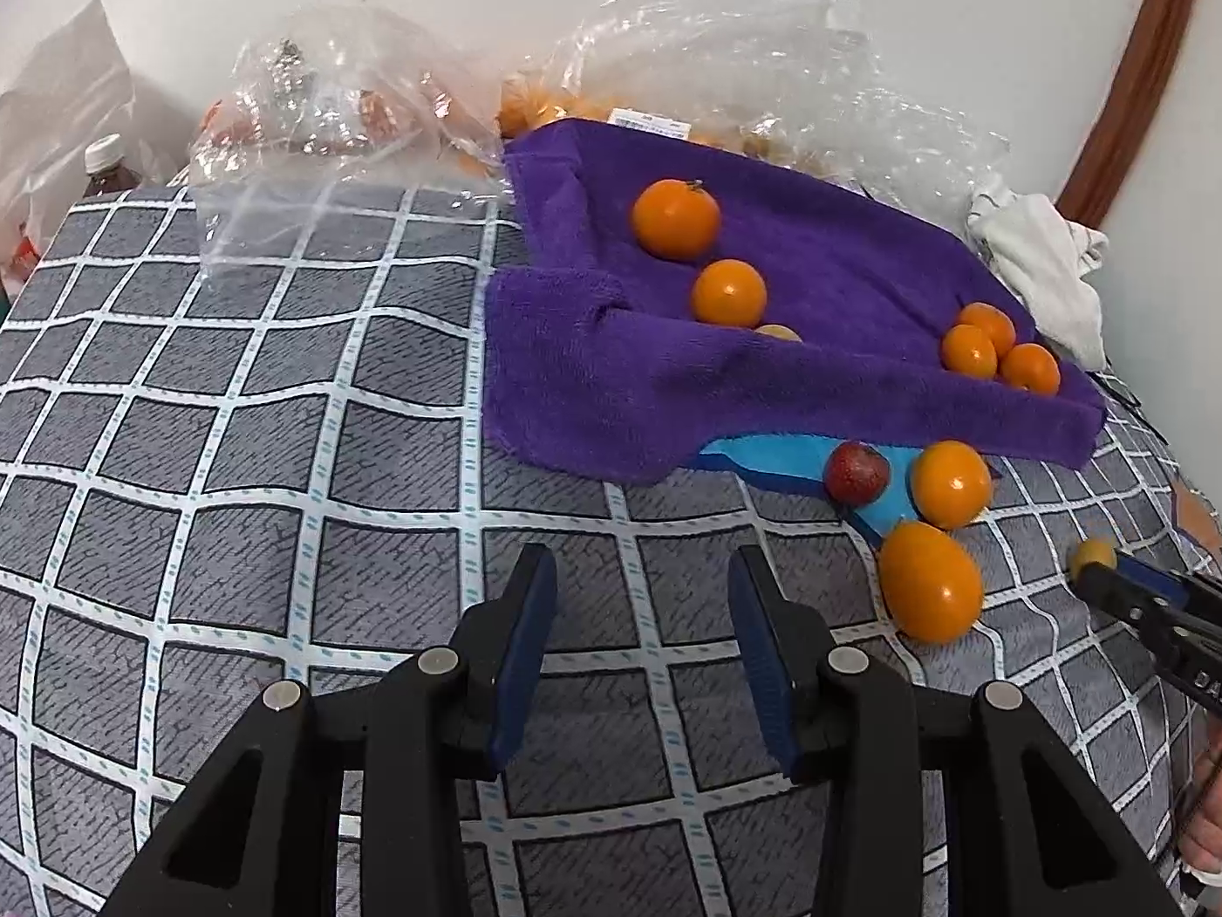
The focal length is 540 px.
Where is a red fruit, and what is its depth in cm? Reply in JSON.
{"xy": [856, 472], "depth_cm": 17.3}
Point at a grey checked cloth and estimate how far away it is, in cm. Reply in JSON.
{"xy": [215, 446], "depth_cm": 12.2}
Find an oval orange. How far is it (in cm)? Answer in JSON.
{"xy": [929, 592], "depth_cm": 13.7}
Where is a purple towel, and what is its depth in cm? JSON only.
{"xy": [825, 270], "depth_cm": 30.7}
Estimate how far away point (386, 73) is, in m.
0.233
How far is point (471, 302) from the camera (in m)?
0.193
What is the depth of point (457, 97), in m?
0.260
